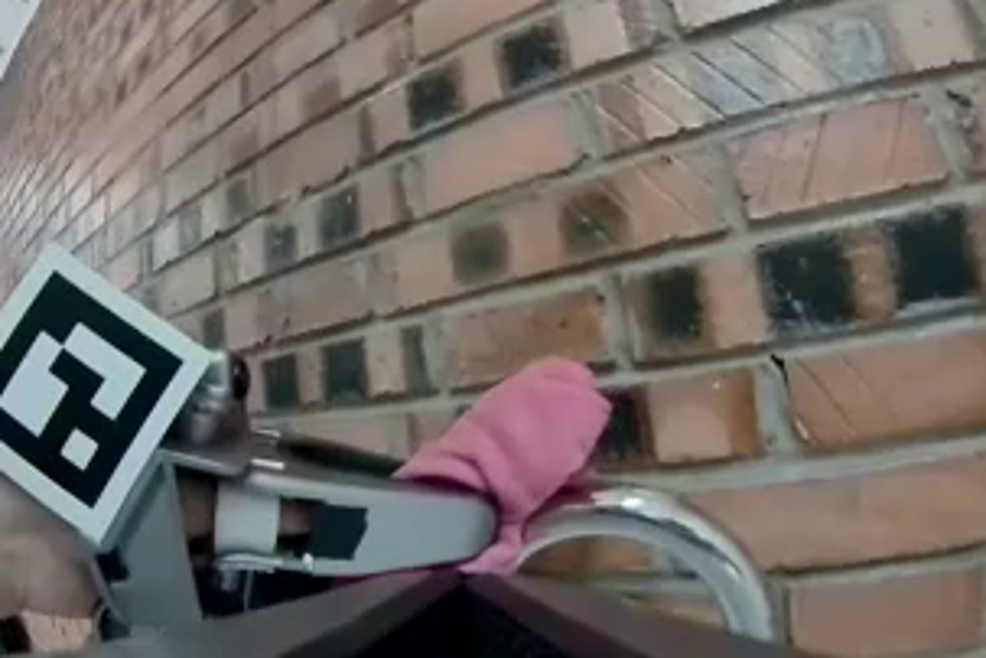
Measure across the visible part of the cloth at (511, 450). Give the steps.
Physical size ≈ 5.1 cm
Endpoints: (474, 406), (554, 500)
Apparent size = √((554 − 474)² + (500 − 406)²) = 123 px
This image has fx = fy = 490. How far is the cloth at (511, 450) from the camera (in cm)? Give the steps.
Depth = focal length × physical size / apparent size = 490 × 5.1 / 123 = 20.3 cm
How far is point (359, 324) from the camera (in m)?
0.367
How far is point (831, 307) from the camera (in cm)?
21.3
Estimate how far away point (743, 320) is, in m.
0.236
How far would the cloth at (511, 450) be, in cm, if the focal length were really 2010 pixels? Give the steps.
Depth = focal length × physical size / apparent size = 2010 × 5.1 / 123 = 83.3 cm
